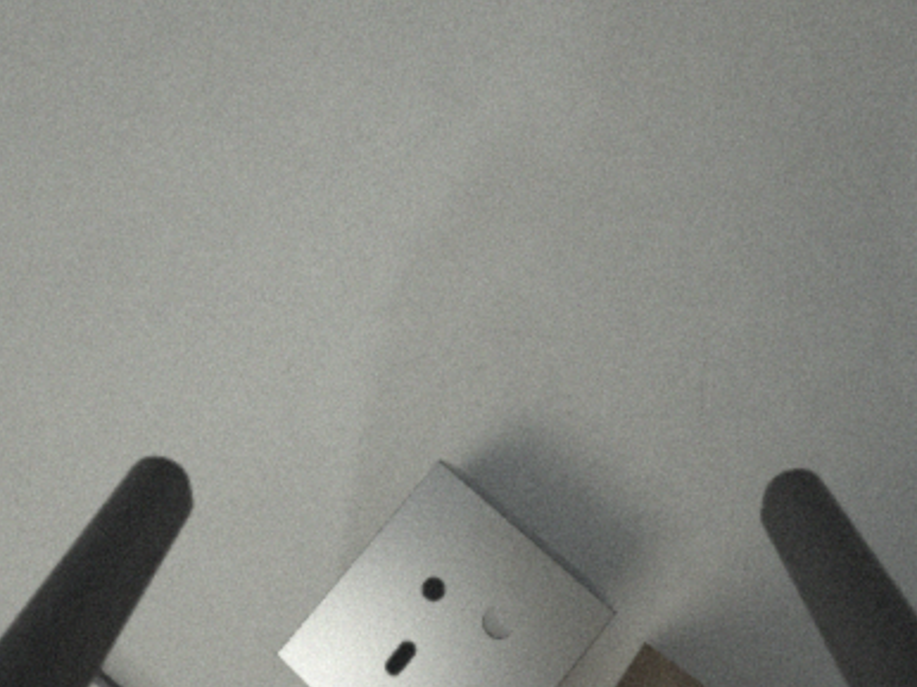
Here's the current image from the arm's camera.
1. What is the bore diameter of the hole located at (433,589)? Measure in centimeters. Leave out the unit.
0.7
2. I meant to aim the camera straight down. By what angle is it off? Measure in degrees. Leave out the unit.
14
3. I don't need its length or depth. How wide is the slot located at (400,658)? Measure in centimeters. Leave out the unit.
0.5
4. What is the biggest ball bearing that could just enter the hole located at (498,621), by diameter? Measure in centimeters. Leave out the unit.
0.9
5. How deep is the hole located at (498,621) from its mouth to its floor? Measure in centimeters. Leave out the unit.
0.3
